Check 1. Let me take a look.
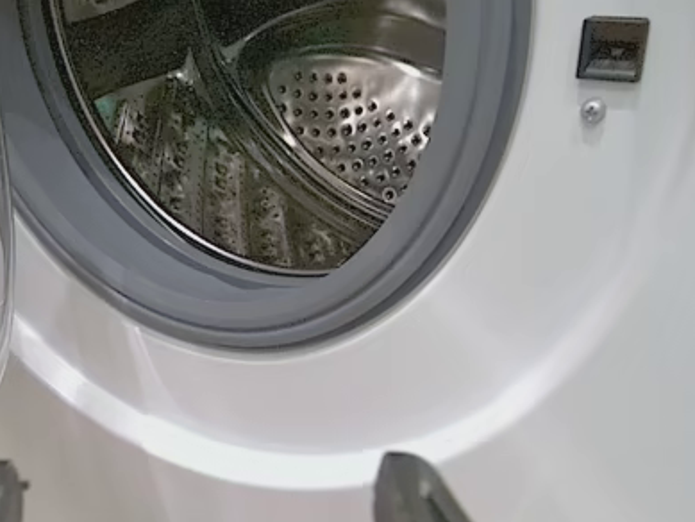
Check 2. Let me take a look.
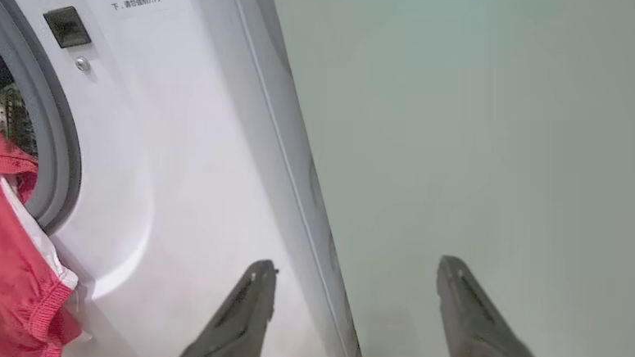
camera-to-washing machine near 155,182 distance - 306 mm
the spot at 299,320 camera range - 384 mm
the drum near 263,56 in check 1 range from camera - 831 mm
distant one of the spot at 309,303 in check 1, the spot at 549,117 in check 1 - the spot at 309,303 in check 1
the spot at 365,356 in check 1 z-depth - 461 mm
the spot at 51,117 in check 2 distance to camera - 312 mm
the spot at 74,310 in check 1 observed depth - 549 mm
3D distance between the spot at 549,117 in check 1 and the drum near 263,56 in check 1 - 505 mm
